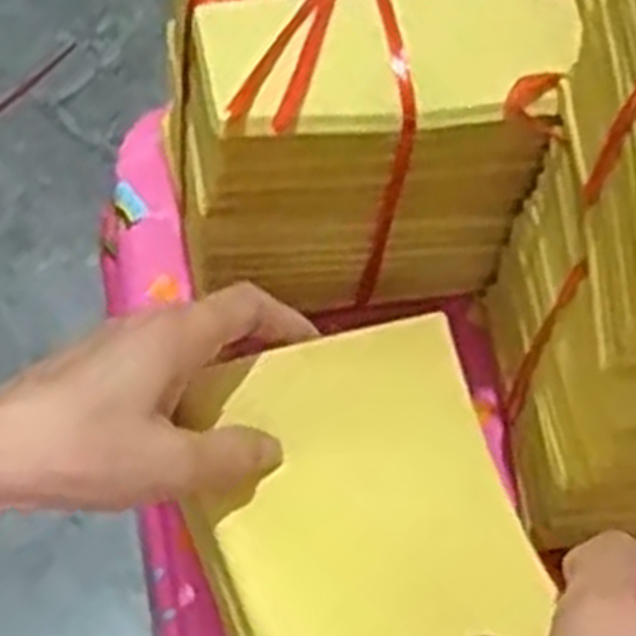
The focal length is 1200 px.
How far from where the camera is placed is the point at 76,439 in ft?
1.243

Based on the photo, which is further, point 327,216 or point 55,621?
point 55,621

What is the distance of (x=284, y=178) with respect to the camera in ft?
1.520

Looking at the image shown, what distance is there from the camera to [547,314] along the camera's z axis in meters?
0.473

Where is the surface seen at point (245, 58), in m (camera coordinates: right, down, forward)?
(-0.027, -0.094, 0.444)

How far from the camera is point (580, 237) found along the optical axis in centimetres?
43.9

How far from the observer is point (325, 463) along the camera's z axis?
0.451 metres

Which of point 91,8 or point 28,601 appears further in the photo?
point 91,8

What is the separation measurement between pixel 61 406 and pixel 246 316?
0.283 feet

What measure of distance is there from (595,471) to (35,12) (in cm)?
135.4

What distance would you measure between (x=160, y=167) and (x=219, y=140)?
6.41 inches

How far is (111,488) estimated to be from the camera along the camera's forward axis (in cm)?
38.5

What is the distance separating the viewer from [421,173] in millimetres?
478

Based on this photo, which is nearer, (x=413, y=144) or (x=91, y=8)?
(x=413, y=144)

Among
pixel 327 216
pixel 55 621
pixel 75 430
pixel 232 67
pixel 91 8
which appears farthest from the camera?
pixel 91 8

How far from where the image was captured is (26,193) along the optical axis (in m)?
1.497

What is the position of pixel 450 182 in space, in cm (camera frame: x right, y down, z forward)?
(5.2, -5.3, 48.5)

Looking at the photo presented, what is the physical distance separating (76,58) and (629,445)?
127.9cm

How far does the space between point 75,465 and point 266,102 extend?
14.8 centimetres

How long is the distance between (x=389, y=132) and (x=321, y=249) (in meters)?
0.078

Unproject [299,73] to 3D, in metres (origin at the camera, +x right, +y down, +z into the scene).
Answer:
(-0.007, -0.088, 0.443)

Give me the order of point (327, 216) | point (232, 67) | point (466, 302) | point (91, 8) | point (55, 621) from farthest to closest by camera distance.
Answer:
point (91, 8)
point (55, 621)
point (466, 302)
point (327, 216)
point (232, 67)

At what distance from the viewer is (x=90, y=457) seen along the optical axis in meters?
0.381
